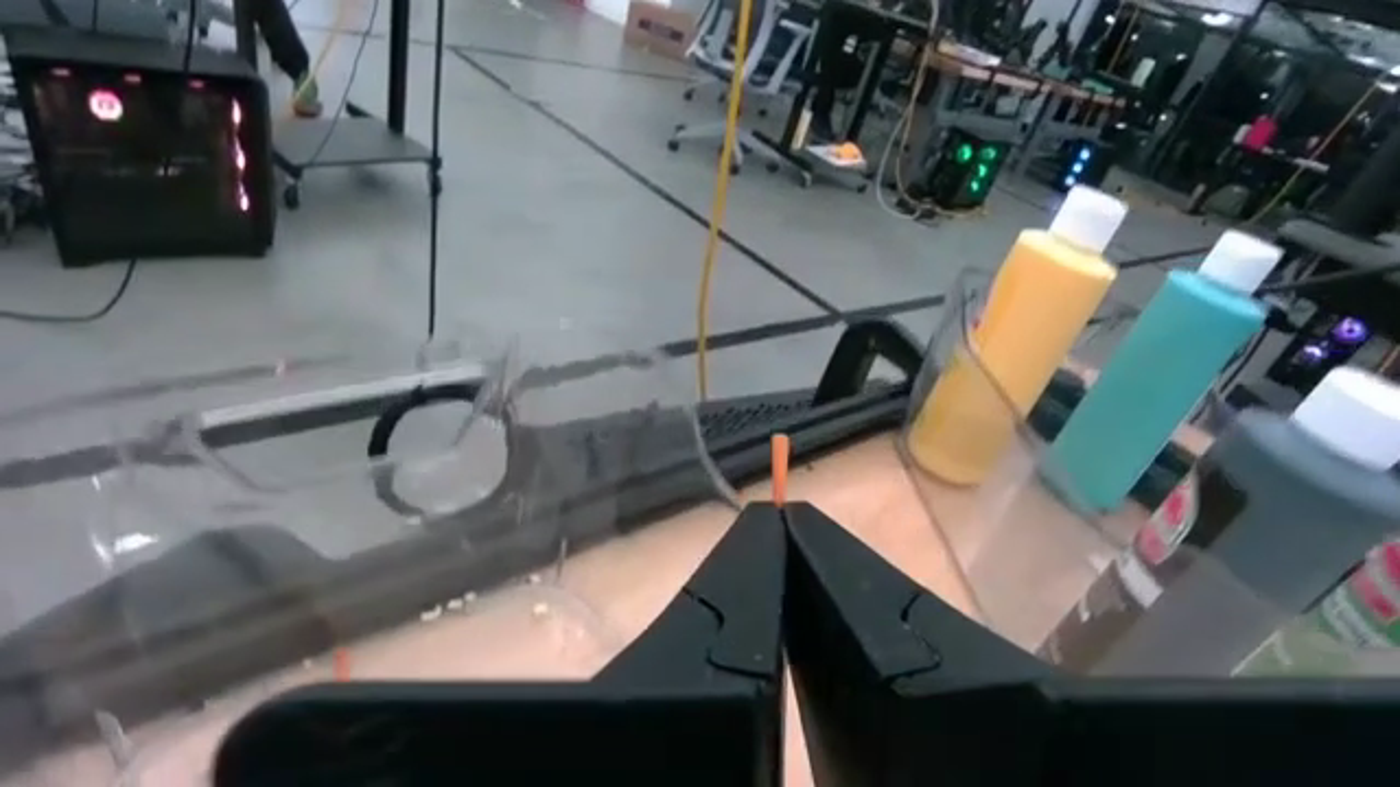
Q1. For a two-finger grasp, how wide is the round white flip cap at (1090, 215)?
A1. Something like 0.027 m.

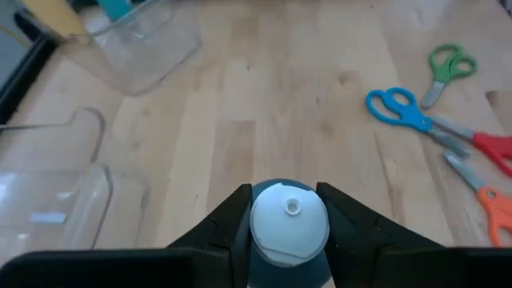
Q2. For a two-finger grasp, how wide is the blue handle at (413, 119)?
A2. Something like 0.063 m.

